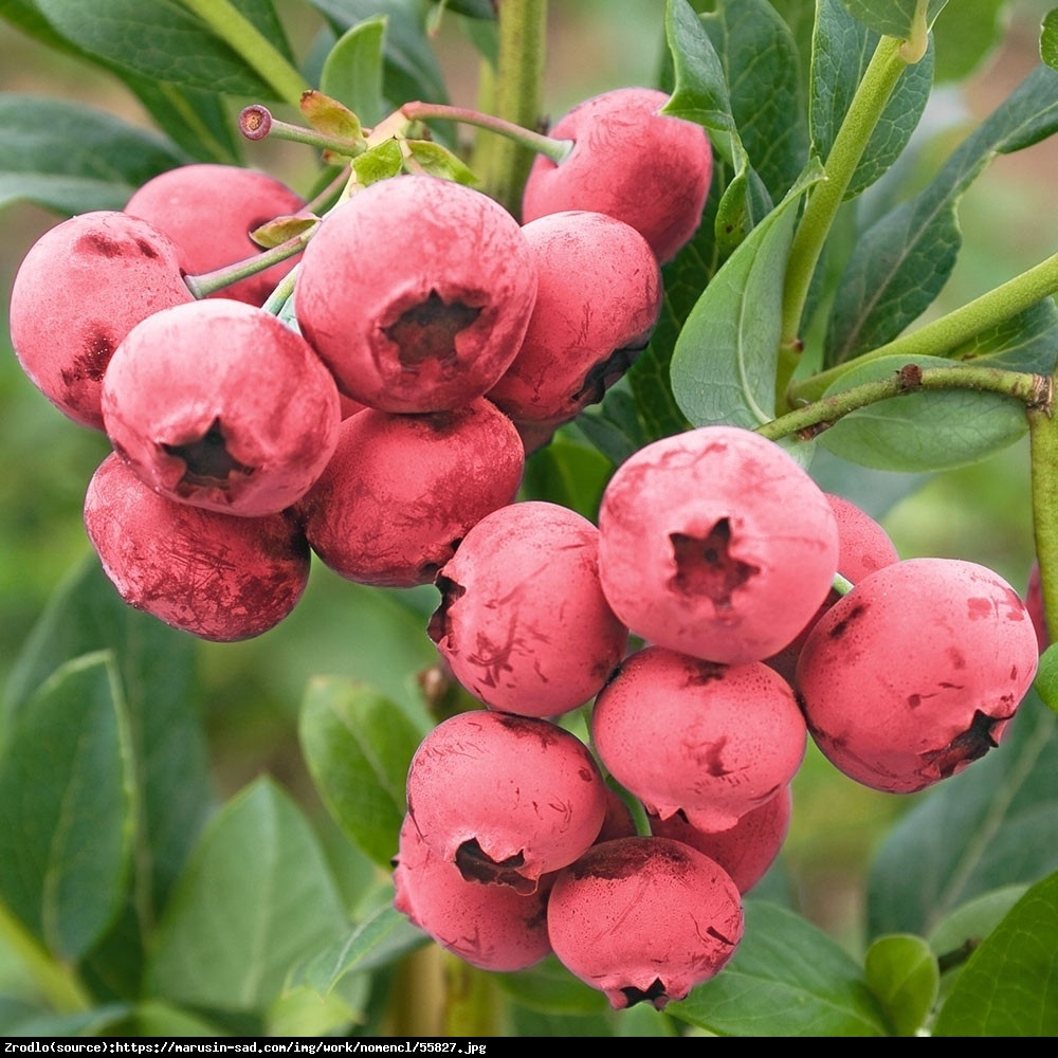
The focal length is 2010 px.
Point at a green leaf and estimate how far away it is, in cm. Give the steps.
Pixel: (740, 326)
Edge pixels: (706, 423), (809, 165)
Apparent size = √((809 − 706)² + (423 − 165)²) = 278 px
Actual size ≈ 1.9 cm
Distance from the camera = focal length × actual size / apparent size = 2010 × 1.9 / 278 = 13.7 cm
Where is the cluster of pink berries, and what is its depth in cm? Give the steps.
Pixel: (680, 707)
Edge pixels: (400, 892), (971, 564)
Apparent size = √((971 − 400)² + (892 − 564)²) = 659 px
Actual size ≈ 3.9 cm
Distance from the camera = focal length × actual size / apparent size = 2010 × 3.9 / 659 = 11.9 cm
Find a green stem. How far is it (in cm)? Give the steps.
Pixel: (837, 179)
Edge pixels: (782, 346), (892, 37)
Apparent size = √((892 − 782)² + (346 − 37)²) = 328 px
Actual size ≈ 2.3 cm
Distance from the camera = focal length × actual size / apparent size = 2010 × 2.3 / 328 = 14.1 cm
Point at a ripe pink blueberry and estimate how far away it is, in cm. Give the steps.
Pixel: (416, 294)
Edge pixels: (340, 387), (494, 201)
Apparent size = √((494 − 340)² + (387 − 201)²) = 241 px
Actual size ≈ 1.4 cm
Distance from the camera = focal length × actual size / apparent size = 2010 × 1.4 / 241 = 11.7 cm
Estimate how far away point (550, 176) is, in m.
0.141
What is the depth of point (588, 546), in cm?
12.0
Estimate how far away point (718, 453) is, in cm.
11.4
